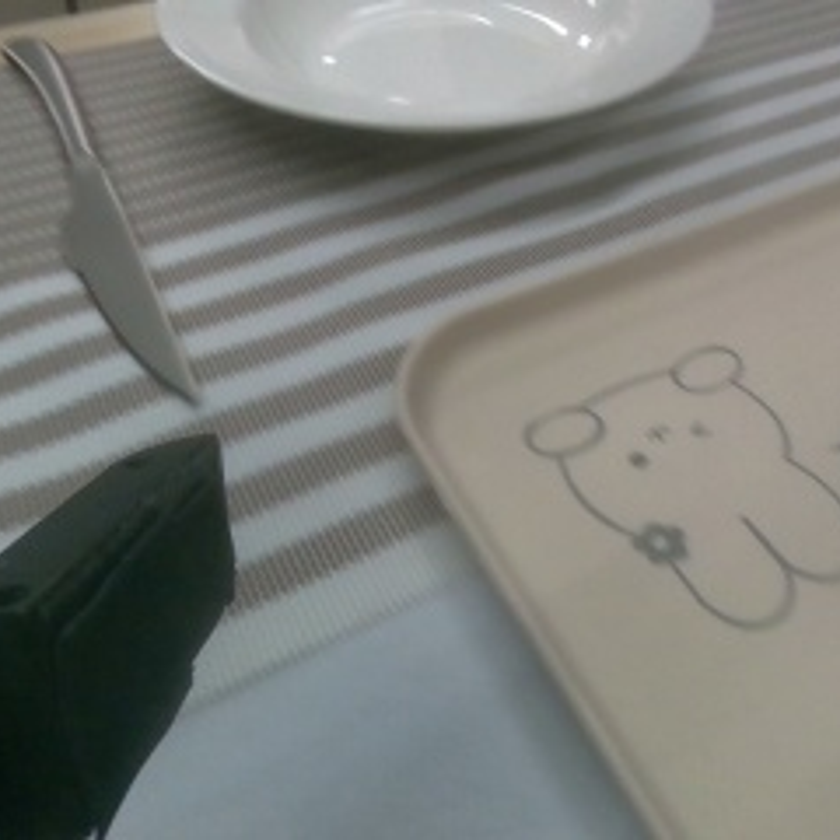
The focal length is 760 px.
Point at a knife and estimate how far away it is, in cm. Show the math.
Position in the image: (99, 250)
Edge pixels: (64, 237), (125, 211)
Apparent size = sqrt((125 - 64)**2 + (237 - 211)**2) = 66 px
Actual size ~ 2.0 cm
Distance = focal length * actual size / apparent size = 760 * 2.0 / 66 = 23.0 cm
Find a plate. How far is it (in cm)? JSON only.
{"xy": [400, 64], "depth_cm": 30.8}
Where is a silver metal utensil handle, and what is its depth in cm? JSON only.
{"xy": [29, 50], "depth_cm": 31.3}
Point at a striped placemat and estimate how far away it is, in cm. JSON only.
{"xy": [327, 236], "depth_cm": 24.5}
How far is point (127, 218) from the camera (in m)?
0.249
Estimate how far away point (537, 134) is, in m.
0.285
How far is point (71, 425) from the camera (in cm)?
19.5
